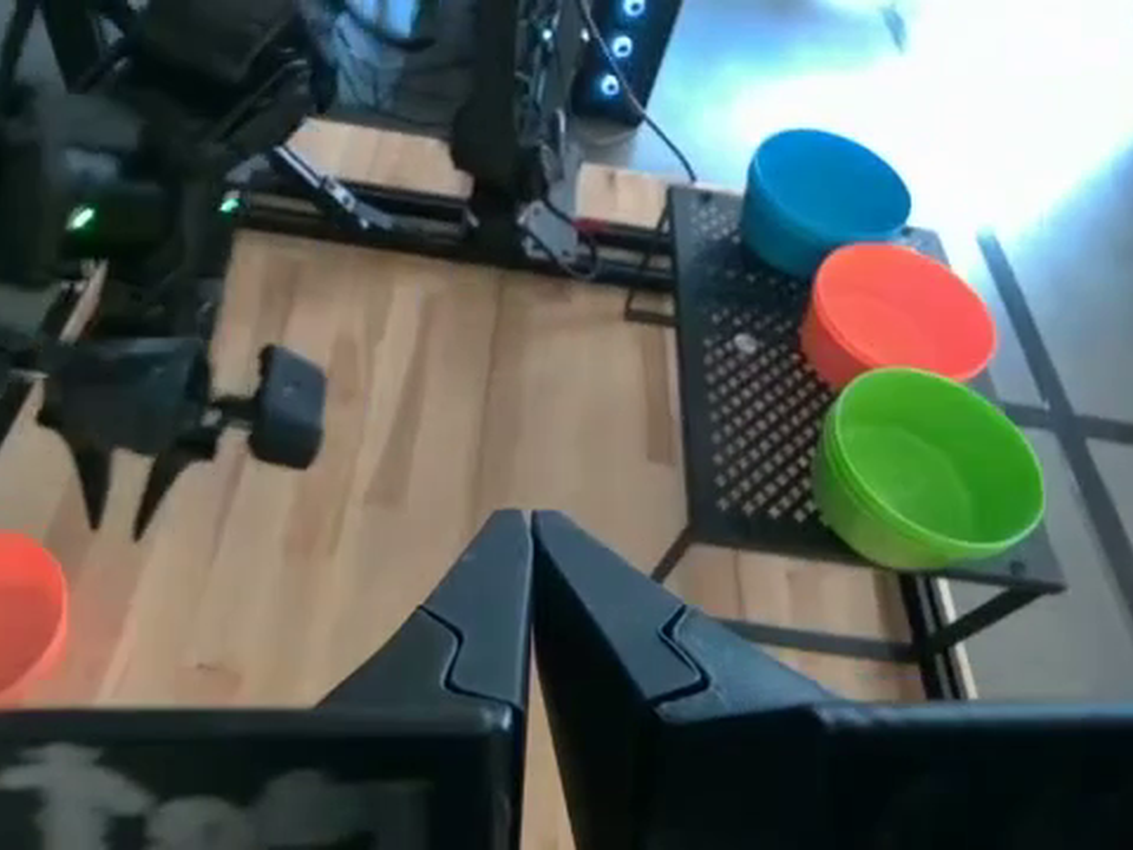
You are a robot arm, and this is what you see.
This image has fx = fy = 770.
(1) If I flick the blue bowl located at [824, 197] sideways toward whichever left-or-right border of the image is closest, does it go right or left?
Solution: right
(2) To move the green bowl located at [931, 475] away from the middle of the image, do I slide it left or right?
Solution: right
